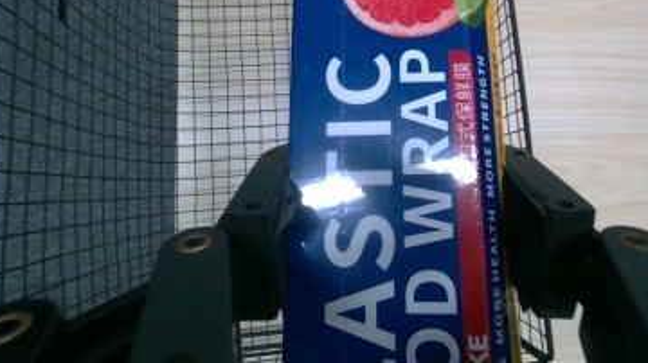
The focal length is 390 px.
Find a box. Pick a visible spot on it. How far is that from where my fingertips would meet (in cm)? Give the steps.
Where the fingertips would meet: at (388, 173), depth ≈ 11.4 cm
Box: at (398, 295), depth ≈ 7.7 cm
Forward = object depth - fingertip depth = 7.7 - 11.4 = -3.7 cm
Right of the fingertips ≈ -0.1 cm
Down from the fingertips ≈ 2.2 cm
Total distance = sqrt(forward^2 + right^2 + down^2) = sqrt((-3.7)^2 + (-0.1)^2 + 2.2^2) = 4.3 cm
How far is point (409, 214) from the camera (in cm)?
8.1
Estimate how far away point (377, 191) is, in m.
0.082
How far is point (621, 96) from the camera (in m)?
0.386
